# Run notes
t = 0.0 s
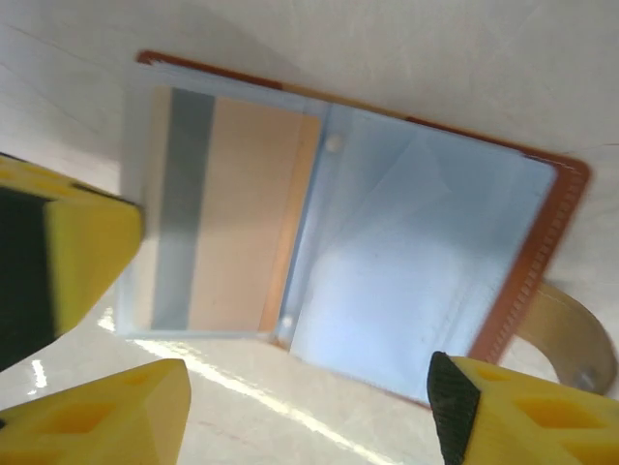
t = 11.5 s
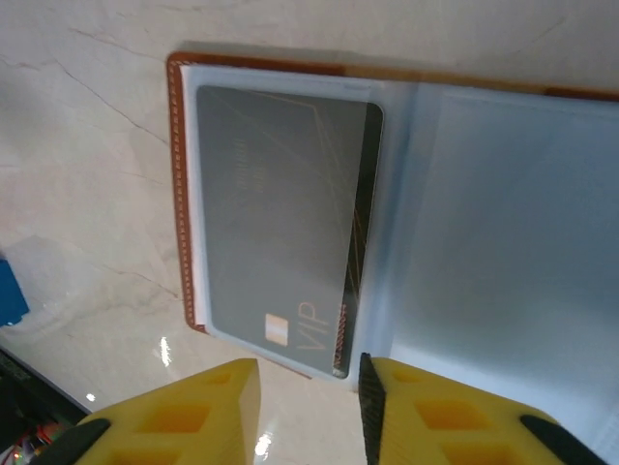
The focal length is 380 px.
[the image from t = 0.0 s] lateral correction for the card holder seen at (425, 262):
right
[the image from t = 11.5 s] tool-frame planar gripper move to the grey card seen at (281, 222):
left by 9 millimetres; up by 27 millimetres
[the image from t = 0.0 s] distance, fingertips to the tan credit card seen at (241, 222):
62 millimetres
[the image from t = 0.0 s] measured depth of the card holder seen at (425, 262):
128 millimetres
